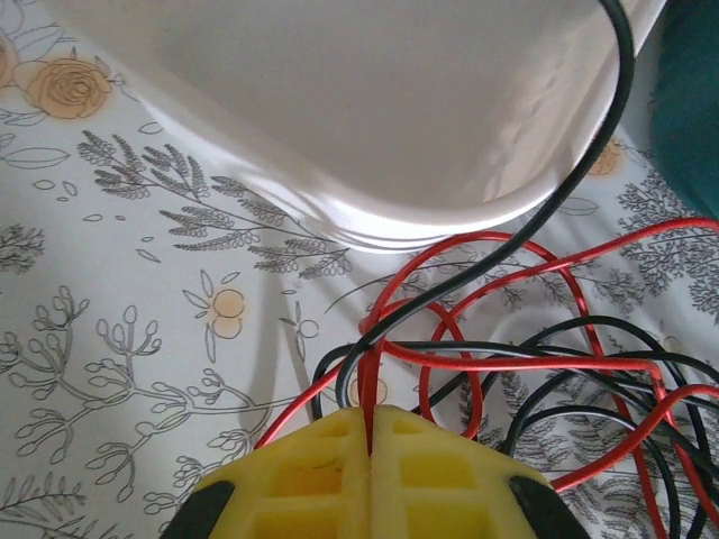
Find out if pixel (138, 500) is farther than 26 cm from the camera
=> no
Give the depth of pixel (363, 58) relative to the camera. Answer in centimeters. Number only.
=> 18.4
Need depth of pixel (380, 432) from the camera. Answer in centimeters. Number only.
=> 7.8
Let me know whether pixel (360, 493) is farther from the camera than 10 cm.
=> no
Judging from the image, how far is pixel (470, 408) from pixel (138, 500)? Answer in centimeters. Number only.
=> 11.2
For this image, is pixel (229, 448) less than 7 cm away from the camera?
=> no
